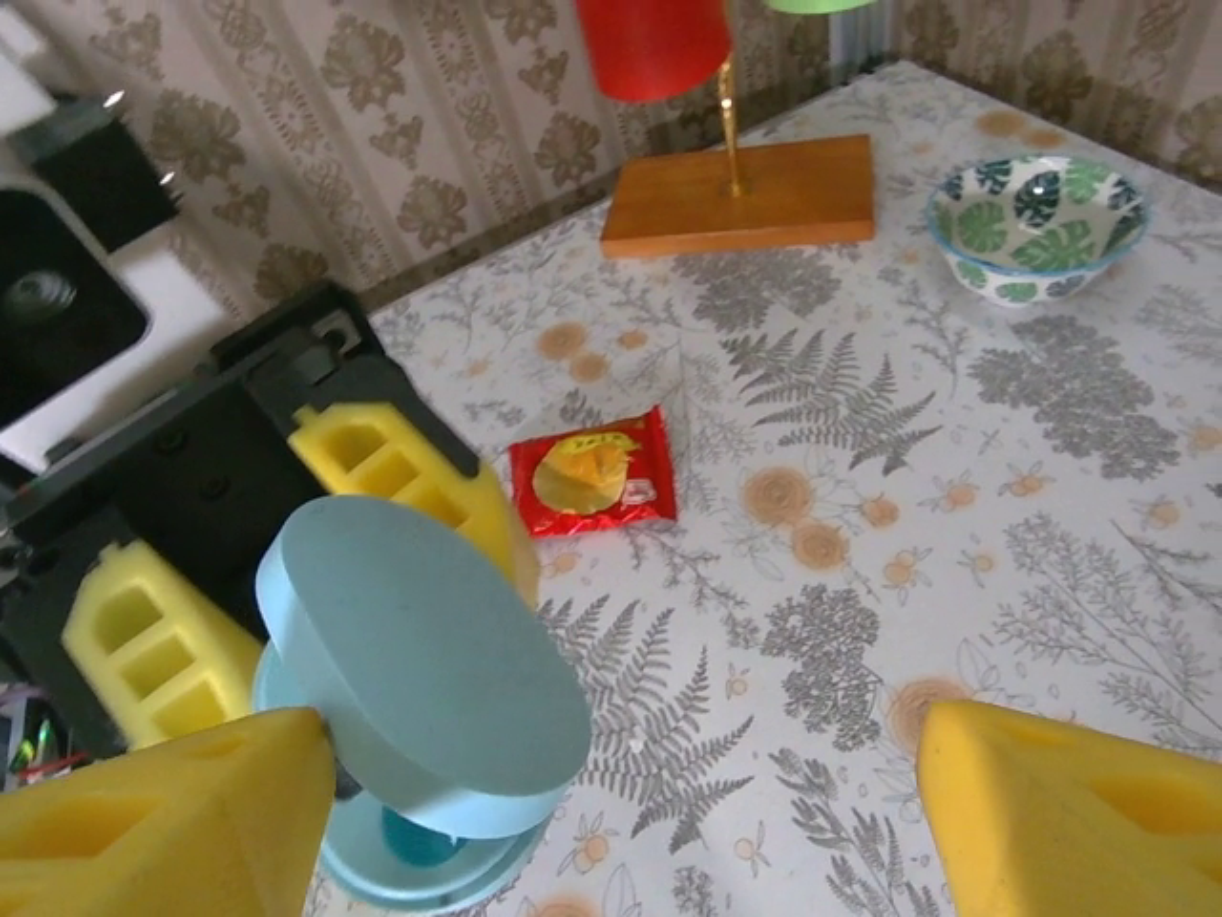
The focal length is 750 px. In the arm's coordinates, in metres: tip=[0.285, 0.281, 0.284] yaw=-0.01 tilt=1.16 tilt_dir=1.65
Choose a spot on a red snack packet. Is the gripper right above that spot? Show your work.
Red snack packet: pixel (592, 478)
Where the gripper would land: below the image
Gap right in the image ≈ -0.066 m
Gap up in the image ≈ 0.253 m
Image right, in the arm's axes = (cos(yaw), sin(yaw)) = (cos(-0.01), sin(-0.01)) = (1.000, -0.010)
Image up, in the arm's axes = (-sin(yaw), cos(yaw)) = (0.010, 1.000)
Move = gap right × image right + gap up × image up = -0.066 × (1.000, -0.010) + 0.253 × (0.010, 1.000) = (-0.063, 0.254) m
Target = tip + move = (0.285, 0.281) + (-0.063, 0.254) = (0.222, 0.535) m
Distance to move = √((-0.063)² + 0.254²) = 0.262 m
Lined up (within 0.02 m)? 0.262 ≥ 0.02, so no
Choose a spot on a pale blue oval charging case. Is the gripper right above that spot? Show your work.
Pale blue oval charging case: pixel (447, 696)
Where the gripper would land: below the image
Gap right in the image ≈ -0.024 m
Gap up in the image ≈ 0.008 m
Image right, in the arm's axes = (cos(yaw), sin(yaw)) = (cos(-0.01), sin(-0.01)) = (1.000, -0.010)
Image up, in the arm's axes = (-sin(yaw), cos(yaw)) = (0.010, 1.000)
Move = gap right × image right + gap up × image up = -0.024 × (1.000, -0.010) + 0.008 × (0.010, 1.000) = (-0.024, 0.008) m
Target = tip + move = (0.285, 0.281) + (-0.024, 0.008) = (0.261, 0.289) m
Distance to move = √((-0.024)² + 0.008²) = 0.025 m
Lined up (within 0.02 m)? 0.025 ≥ 0.02, so no
